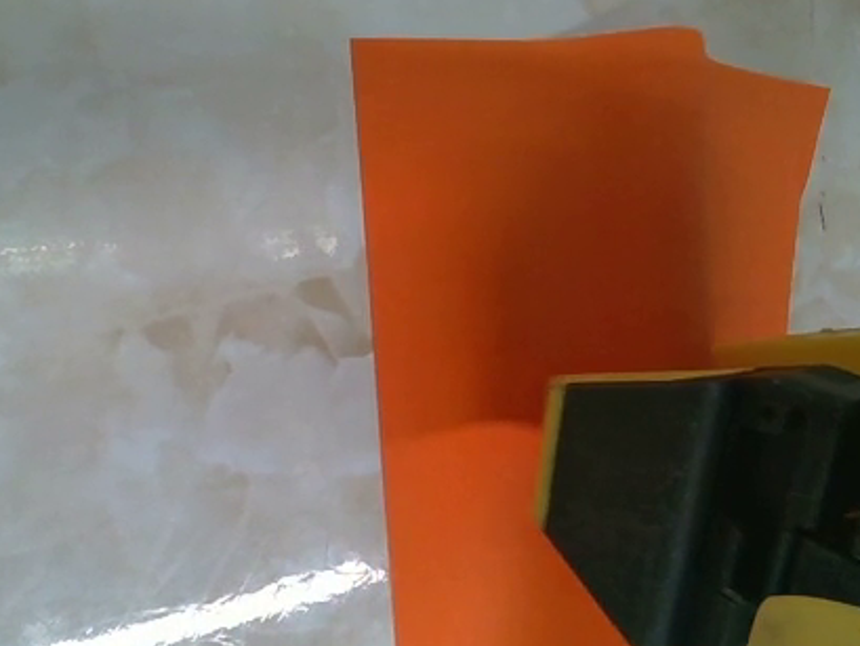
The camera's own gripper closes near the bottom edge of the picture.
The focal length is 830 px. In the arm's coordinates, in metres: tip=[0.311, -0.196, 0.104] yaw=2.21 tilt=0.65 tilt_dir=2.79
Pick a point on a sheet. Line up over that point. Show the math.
Sheet: at (514, 240)
Spot straight below the gripper: (100, 454)
Gap right in the picture: about 0.108 m
Gap up in the picture: about 0.043 m
Picture right, in the arm's axes = (cos(yaw), sin(yaw)) = (cos(2.21), sin(2.21)) = (-0.597, 0.803)
Picture up, in the arm's axes = (-sin(yaw), cos(yaw)) = (-0.803, -0.597)
Move = gap right * picture right + gap up * picture up = 0.108 * (-0.597, 0.803) + 0.043 * (-0.803, -0.597) = (-0.099, 0.061) m
Goal = tip + move = (0.311, -0.196) + (-0.099, 0.061) = (0.212, -0.135) m
Length of the move = sqrt((-0.099)^2 + 0.061^2) = 0.116 m
Lined up before the move (within 0.02 m)? 0.116 >= 0.02, so no
